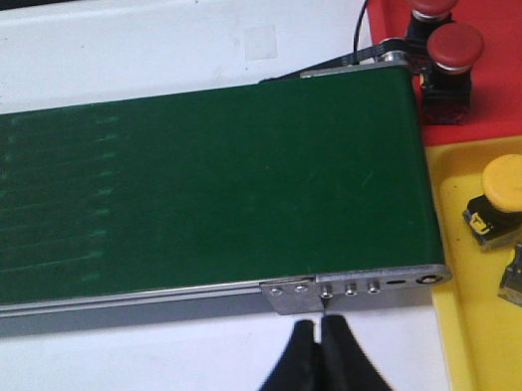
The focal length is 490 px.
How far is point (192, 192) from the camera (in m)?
0.323
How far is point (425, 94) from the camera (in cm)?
37.6
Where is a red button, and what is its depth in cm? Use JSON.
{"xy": [454, 45], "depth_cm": 33.9}
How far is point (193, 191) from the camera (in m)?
0.323
